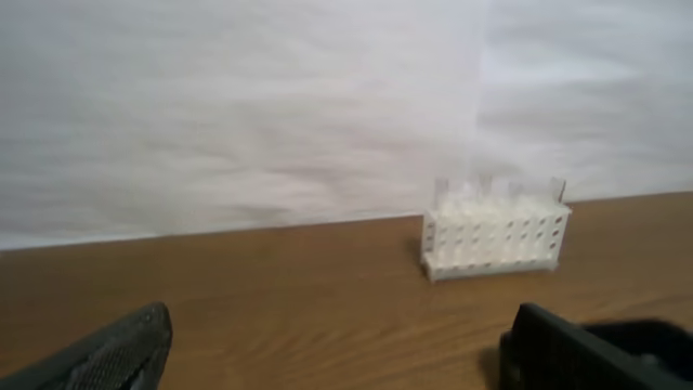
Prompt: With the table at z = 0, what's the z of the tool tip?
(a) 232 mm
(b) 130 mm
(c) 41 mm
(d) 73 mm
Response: (a)

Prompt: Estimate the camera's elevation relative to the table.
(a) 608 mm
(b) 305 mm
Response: (b)

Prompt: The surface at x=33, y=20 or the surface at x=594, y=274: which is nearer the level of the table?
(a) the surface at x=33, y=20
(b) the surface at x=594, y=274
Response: (b)

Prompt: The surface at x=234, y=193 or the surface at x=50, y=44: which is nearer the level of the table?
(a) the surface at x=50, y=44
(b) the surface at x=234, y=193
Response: (b)

